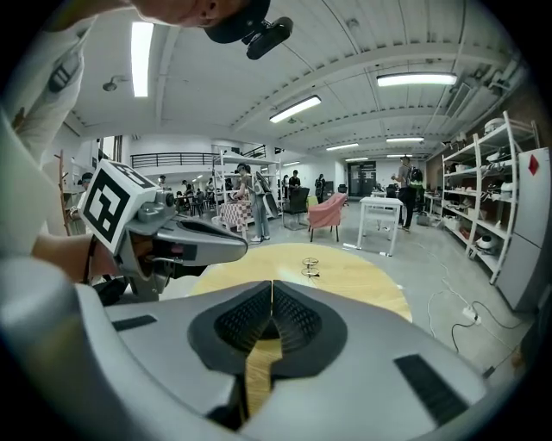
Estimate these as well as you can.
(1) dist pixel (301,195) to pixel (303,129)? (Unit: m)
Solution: 2.51
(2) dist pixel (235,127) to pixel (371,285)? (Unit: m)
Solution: 4.05
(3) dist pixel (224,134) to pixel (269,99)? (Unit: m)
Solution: 1.78
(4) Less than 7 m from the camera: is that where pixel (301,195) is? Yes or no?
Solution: yes
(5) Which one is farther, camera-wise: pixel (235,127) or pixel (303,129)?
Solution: pixel (303,129)
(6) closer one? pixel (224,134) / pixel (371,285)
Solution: pixel (371,285)
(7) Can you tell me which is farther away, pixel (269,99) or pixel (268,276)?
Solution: pixel (269,99)
